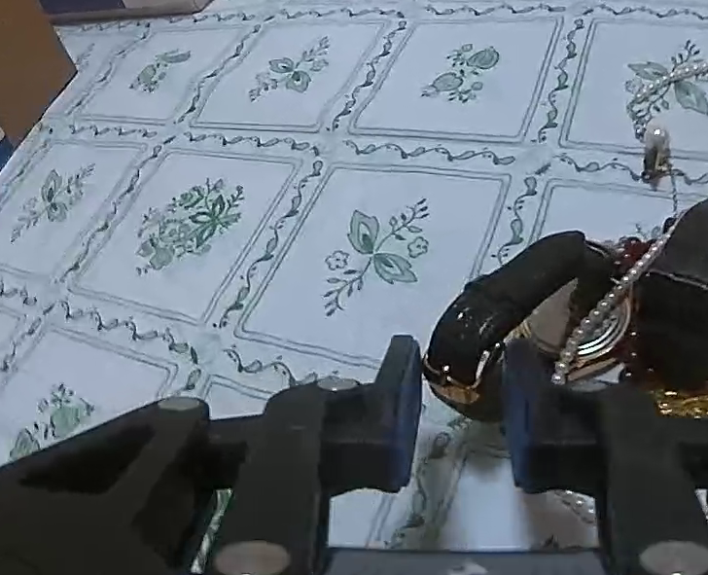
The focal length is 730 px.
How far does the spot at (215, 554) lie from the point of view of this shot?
68 mm.
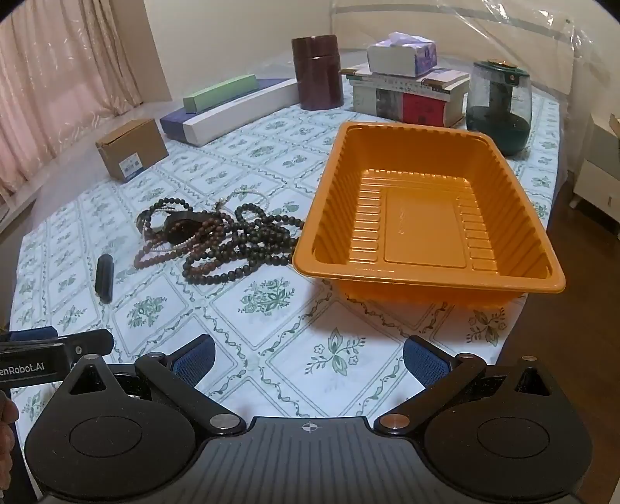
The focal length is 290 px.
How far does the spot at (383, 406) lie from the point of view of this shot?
179 mm.
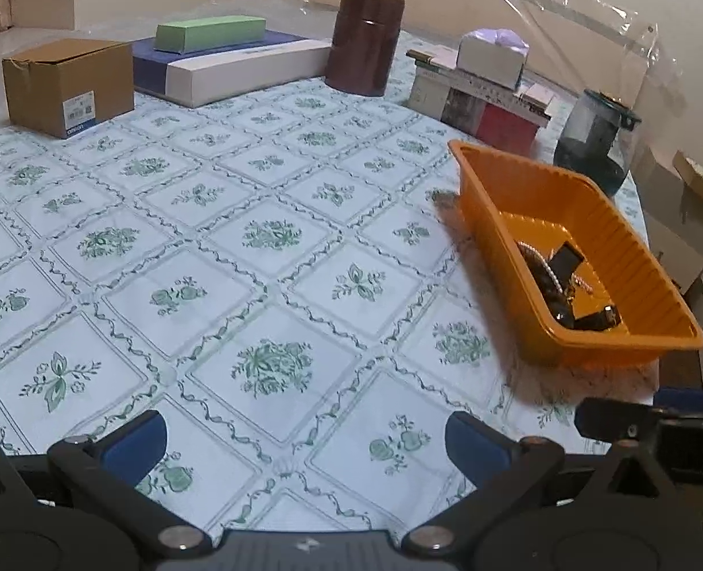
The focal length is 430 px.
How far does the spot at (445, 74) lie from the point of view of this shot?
600 mm.
